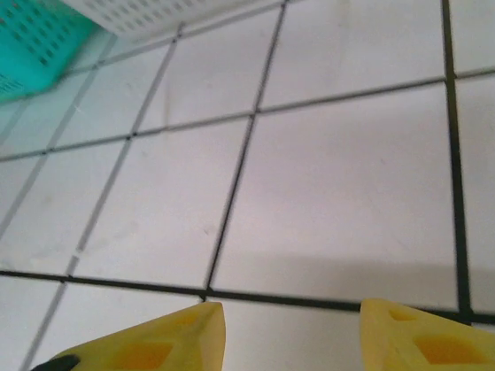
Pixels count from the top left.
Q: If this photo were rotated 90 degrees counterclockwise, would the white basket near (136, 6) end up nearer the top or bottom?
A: bottom
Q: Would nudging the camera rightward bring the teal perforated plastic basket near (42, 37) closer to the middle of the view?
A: no
